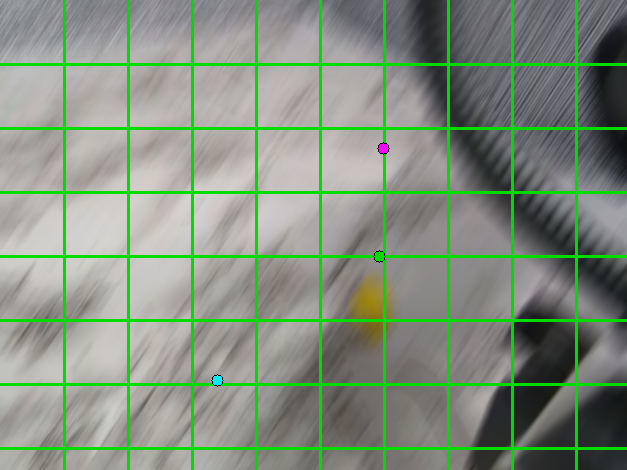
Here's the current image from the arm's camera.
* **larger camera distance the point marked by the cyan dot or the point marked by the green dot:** The point marked by the green dot
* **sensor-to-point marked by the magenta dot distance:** 0.579 metres
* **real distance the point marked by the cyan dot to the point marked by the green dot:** 0.189 metres
